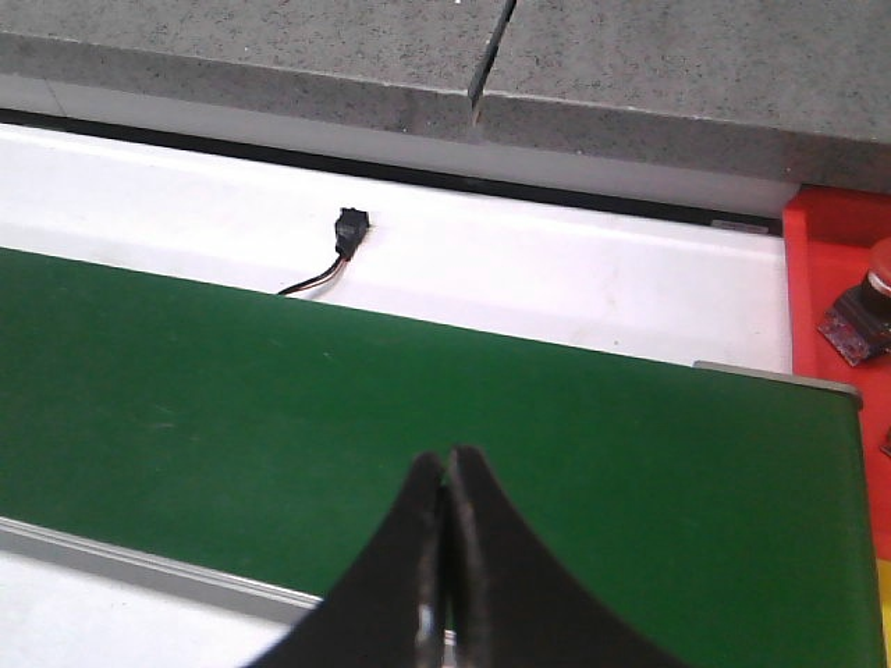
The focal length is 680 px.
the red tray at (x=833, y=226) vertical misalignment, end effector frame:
3.3 cm down
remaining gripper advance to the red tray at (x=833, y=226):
35.6 cm
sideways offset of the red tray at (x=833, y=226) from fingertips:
25.5 cm right
